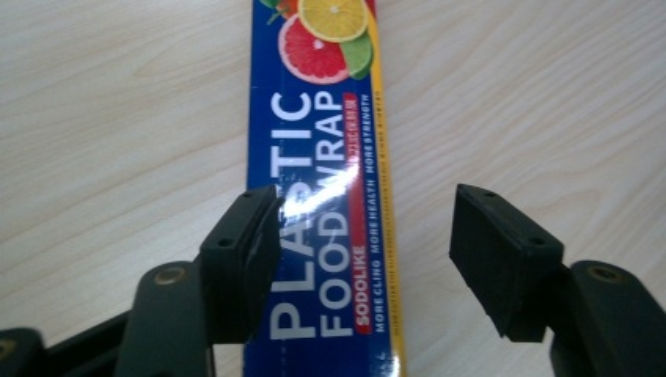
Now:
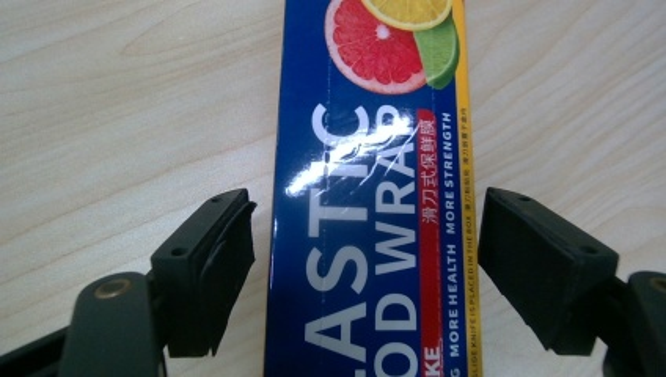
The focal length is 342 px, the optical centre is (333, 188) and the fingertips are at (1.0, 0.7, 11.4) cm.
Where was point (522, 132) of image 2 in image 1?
[451, 118]
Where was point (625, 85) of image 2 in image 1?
[533, 79]
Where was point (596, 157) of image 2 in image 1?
[512, 136]
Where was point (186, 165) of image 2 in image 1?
[187, 155]
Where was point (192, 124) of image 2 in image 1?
[190, 125]
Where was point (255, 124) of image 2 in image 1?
[237, 123]
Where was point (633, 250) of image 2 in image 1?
[547, 206]
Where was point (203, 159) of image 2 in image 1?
[199, 150]
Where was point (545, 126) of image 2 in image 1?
[470, 113]
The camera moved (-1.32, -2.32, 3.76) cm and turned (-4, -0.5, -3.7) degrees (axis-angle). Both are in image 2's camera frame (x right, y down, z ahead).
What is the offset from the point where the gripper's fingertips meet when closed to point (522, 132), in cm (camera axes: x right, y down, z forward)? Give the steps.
In image 1: (451, 118)
Lens distortion: small
Without the rotation = (451, 118) rotated by (4, 0.5, 3.7) degrees = (461, 101)
Parallax in x = 461 - 522 = -61 px
Pixels from centre = 461 - 333 = 128 px
Depth = (focal length × move right - pixels from centre × move ahead) / parallax = (342 × (-1.32) - 128 × 3.76) / (-61) = (-451.44 - 481.28) / (-61) = -932.72 / (-61) = 15.3 cm
Right of the camera = (x - centre x) × depth / focal length = (522 - 333) × 15.3 / 342 = 8.5 cm
Down from the camera = (y - centre y) × depth / focal length = (132 - 188) × 15.3 / 342 = -2.5 cm
From the fingertips = (right, down, depth) - fingertips = (8.5, -2.5, 15.3) - (1.0, 0.7, 11.4) = (7.5, -3.2, 3.9) cm
Would the fingertips close on that exact spot? no
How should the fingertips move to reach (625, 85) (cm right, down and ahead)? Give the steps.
In image 1: (533, 79)
Lens distortion: small
Without the rotation = (533, 79) rotated by (4, 0.5, 3.7) degrees = (550, 65)
Parallax in x = 550 - 625 = -75 px
Pixels from centre = 550 - 333 = 217 px
Depth = (focal length × move right - pixels from centre × move ahead) / parallax = (342 × (-1.32) - 217 × 3.76) / (-75) = (-451.44 - 815.92) / (-75) = -1267.36 / (-75) = 16.9 cm
Right of the camera ≈ 14.6 cm
Down from the camera ≈ -5.2 cm
From the fingertips = (right, down, depth) - fingertips = (14.6, -5.2, 16.9) - (1.0, 0.7, 11.4) = (13.6, -5.9, 5.5) cm
Would the fingertips close on that exact spot? no
